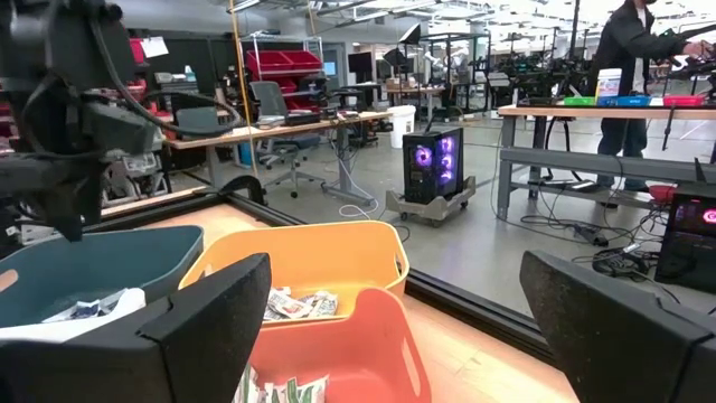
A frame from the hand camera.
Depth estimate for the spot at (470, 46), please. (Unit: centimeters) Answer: 427.6
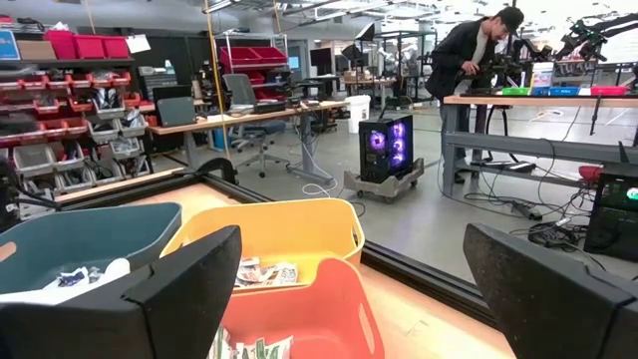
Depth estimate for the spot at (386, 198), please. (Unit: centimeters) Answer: 238.3
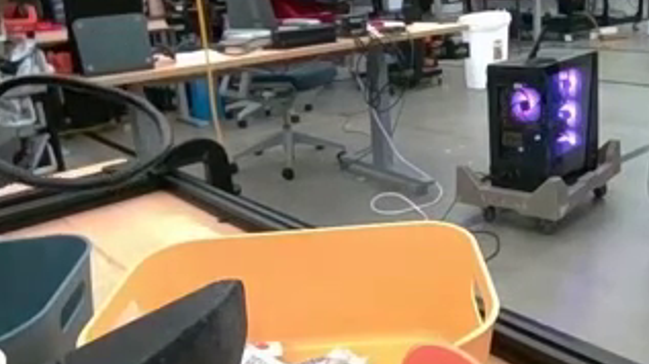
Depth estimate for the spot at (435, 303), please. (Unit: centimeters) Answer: 43.4
